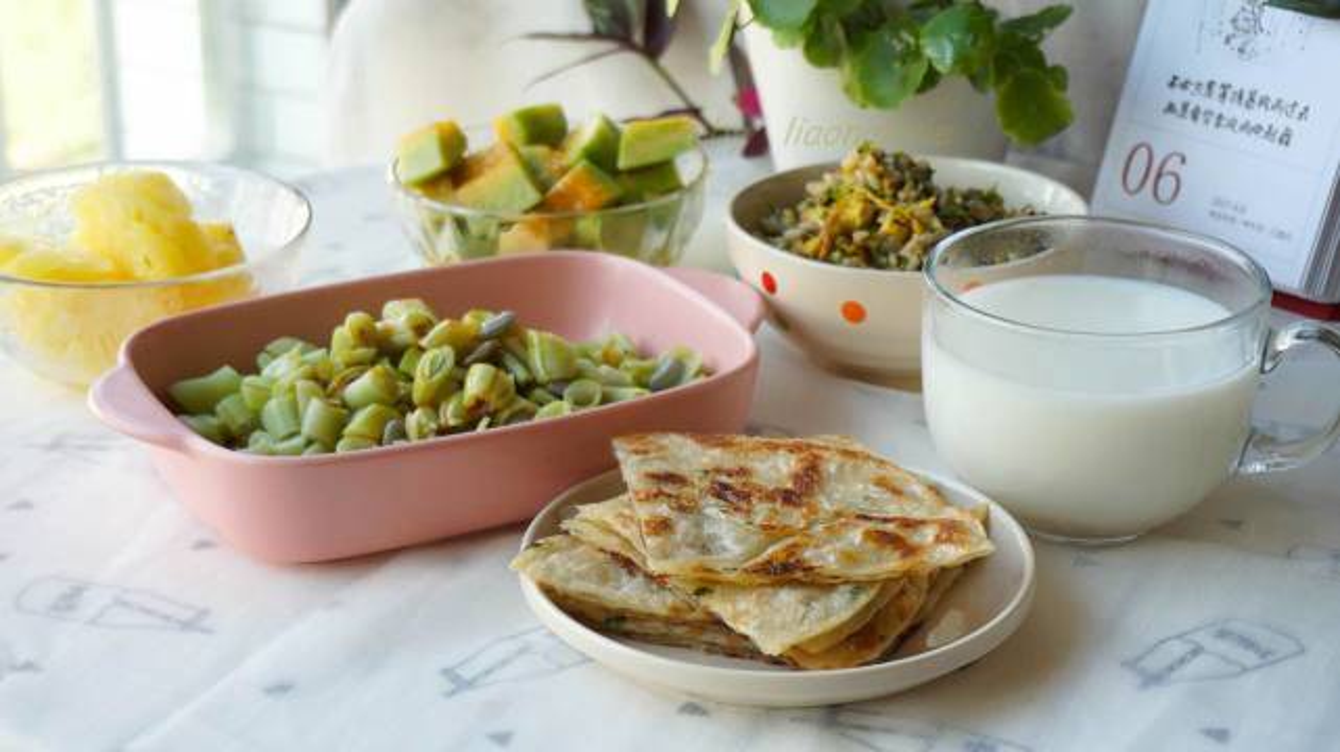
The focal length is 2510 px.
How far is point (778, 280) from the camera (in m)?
0.974
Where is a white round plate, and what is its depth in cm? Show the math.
Position in the image: (793, 688)
Edge pixels: (550, 629), (1027, 613)
Size in the image = sqrt((1027 - 550)**2 + (629 - 613)**2) = 477 px
Actual size ~ 14.5 cm
Distance from the camera = focal length * actual size / size in the image = 2510 * 14.5 / 477 = 76.3 cm
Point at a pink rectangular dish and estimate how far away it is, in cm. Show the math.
Position in the image: (458, 460)
Edge pixels: (151, 454), (753, 347)
Size in the image = sqrt((753 - 151)**2 + (454 - 347)**2) = 611 px
Actual size ~ 20.7 cm
Distance from the camera = focal length * actual size / size in the image = 2510 * 20.7 / 611 = 85.0 cm
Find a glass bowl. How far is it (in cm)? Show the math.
Position in the image: (559, 228)
Edge pixels: (408, 232), (701, 216)
Size in the image = sqrt((701 - 408)**2 + (232 - 216)**2) = 293 px
Actual size ~ 11.9 cm
Distance from the camera = focal length * actual size / size in the image = 2510 * 11.9 / 293 = 101.9 cm
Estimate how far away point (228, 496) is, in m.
0.822
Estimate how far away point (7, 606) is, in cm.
81.7
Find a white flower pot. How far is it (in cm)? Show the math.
Position in the image: (847, 124)
Edge pixels: (759, 95), (1004, 138)
Size in the image = sqrt((1004 - 759)**2 + (138 - 95)**2) = 249 px
Actual size ~ 10.8 cm
Distance from the camera = focal length * actual size / size in the image = 2510 * 10.8 / 249 = 108.9 cm
